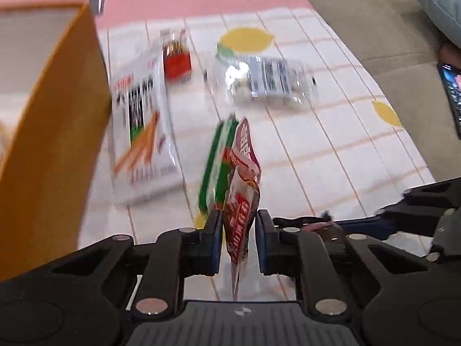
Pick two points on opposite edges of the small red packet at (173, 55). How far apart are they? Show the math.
Physical span ≈ 2.6 cm
Endpoints: (163, 56), (190, 54)
Span in the image = sqrt((190 - 163)^2 + (56 - 54)^2) = 27 px
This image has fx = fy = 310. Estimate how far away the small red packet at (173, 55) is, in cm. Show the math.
Depth = focal length * physical span / span in the image = 310 * 2.6 / 27 = 29.9 cm
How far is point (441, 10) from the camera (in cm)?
37.4
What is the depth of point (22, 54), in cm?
20.9
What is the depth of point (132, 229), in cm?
21.6
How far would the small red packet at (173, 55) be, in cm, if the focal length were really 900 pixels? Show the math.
Depth = focal length * physical span / span in the image = 900 * 2.6 / 27 = 86.7 cm
